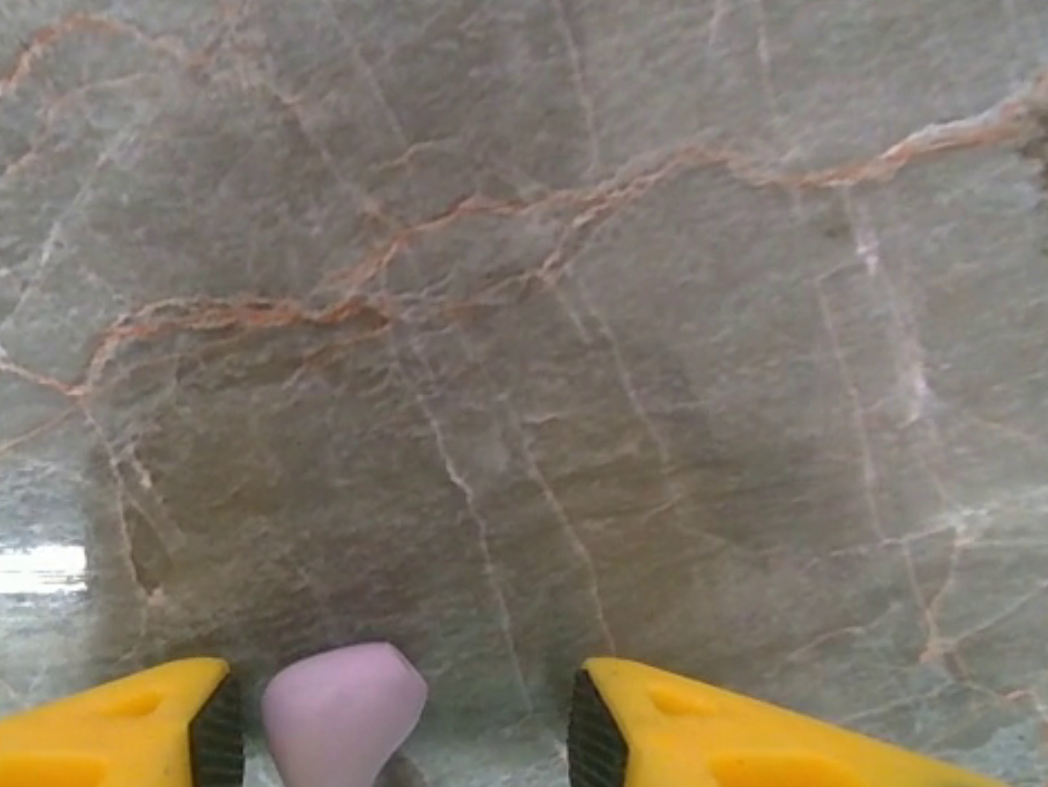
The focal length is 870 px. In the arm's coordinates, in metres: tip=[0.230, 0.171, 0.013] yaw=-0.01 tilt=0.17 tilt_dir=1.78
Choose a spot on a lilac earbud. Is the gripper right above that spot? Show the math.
Lilac earbud: pixel (337, 712)
Where the gripper would land: (407, 697)
Error right in the image ≈ -0.006 m
Error up in the image ≈ 0.004 m
Image right, in the arm's axes = (cos(yaw), sin(yaw)) = (cos(-0.01), sin(-0.01)) = (1.000, -0.010)
Image up, in the arm's axes = (-sin(yaw), cos(yaw)) = (0.010, 1.000)
Move = error right · image right + error up · image up = -0.006 · (1.000, -0.010) + 0.004 · (0.010, 1.000) = (-0.006, 0.004) m
New position = tip + move = (0.230, 0.171) + (-0.006, 0.004) = (0.224, 0.175) m
Length of the move = √((-0.006)² + 0.004²) = 0.007 m
Lined up (within 0.02 m)? 0.007 < 0.02, so yes
